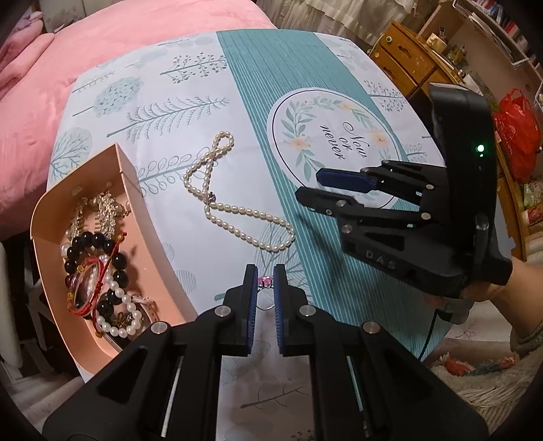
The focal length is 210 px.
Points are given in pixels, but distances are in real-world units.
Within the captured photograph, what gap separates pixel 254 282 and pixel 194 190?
0.119 meters

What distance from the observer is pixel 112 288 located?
121mm

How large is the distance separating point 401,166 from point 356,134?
0.115 m

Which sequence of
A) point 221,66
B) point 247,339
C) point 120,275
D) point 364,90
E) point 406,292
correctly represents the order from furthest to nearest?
point 364,90, point 221,66, point 406,292, point 120,275, point 247,339

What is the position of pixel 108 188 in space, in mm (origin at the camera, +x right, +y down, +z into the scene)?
(-164, -26, 170)

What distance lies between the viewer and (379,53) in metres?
0.707

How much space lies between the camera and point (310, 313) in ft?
0.252

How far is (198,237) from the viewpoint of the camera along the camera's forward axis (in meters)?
0.181

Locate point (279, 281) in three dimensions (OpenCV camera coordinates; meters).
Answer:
(0.007, 0.036, 0.107)

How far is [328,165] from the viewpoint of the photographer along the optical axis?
230 mm

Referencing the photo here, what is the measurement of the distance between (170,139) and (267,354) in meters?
0.242

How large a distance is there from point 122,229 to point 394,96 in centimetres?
50.2

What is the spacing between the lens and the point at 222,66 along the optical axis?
25.5 centimetres

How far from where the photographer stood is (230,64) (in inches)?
10.21

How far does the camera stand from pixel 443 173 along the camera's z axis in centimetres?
12.8

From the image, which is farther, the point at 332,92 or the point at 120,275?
the point at 332,92

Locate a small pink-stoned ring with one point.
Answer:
(265,282)

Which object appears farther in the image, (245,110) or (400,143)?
(400,143)
